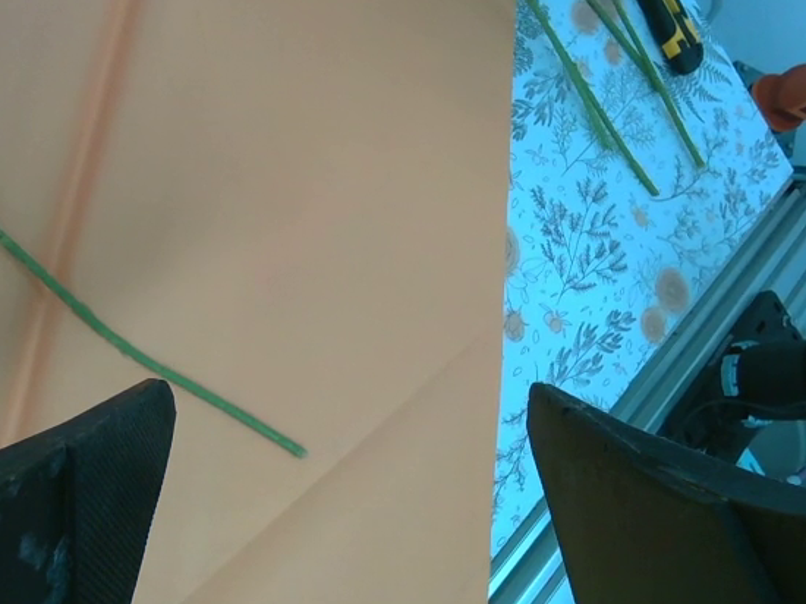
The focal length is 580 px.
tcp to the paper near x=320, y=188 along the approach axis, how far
About 21 cm along the axis.
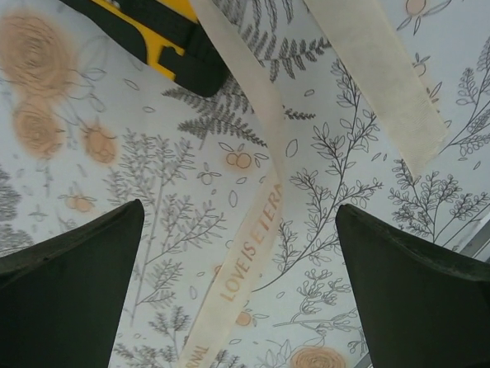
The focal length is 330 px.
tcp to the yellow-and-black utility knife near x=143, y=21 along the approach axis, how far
About 6 cm along the axis.
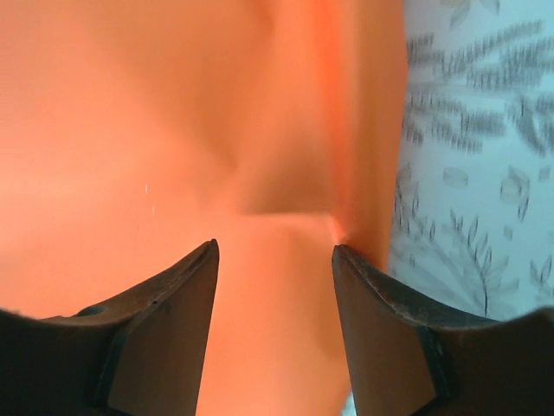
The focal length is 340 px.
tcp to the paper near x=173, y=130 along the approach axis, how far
About 5 cm along the axis.
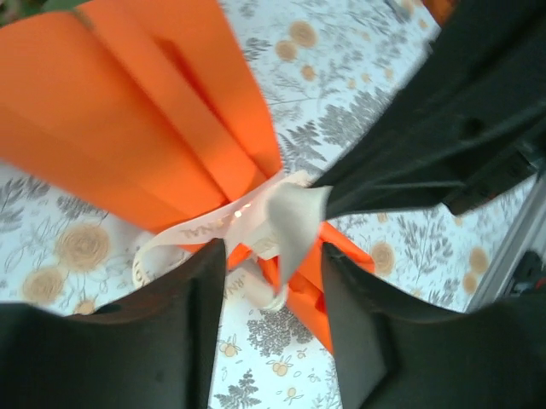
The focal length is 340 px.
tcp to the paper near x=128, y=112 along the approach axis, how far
About 11 cm along the axis.
